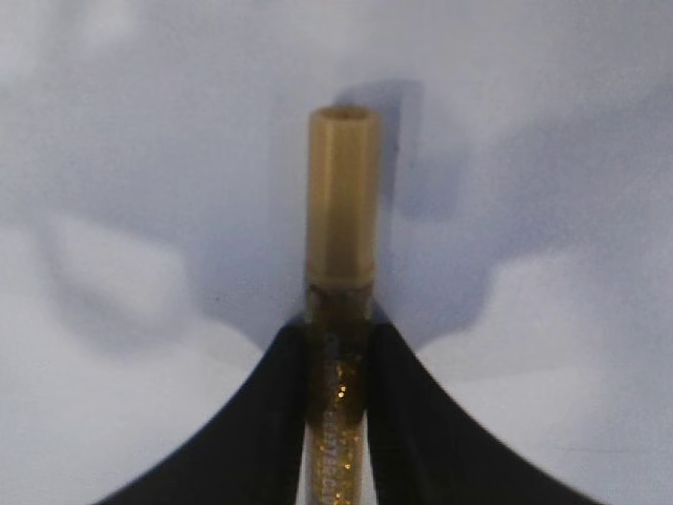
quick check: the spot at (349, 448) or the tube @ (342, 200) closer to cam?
The tube @ (342, 200).
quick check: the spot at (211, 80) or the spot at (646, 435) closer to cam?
The spot at (211, 80).
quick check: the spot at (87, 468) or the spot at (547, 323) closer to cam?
The spot at (547, 323).
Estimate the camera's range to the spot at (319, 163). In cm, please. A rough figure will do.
Roughly 9 cm.
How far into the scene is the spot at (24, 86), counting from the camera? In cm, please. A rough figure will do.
Roughly 10 cm.
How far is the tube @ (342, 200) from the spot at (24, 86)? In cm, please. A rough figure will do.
Roughly 6 cm.
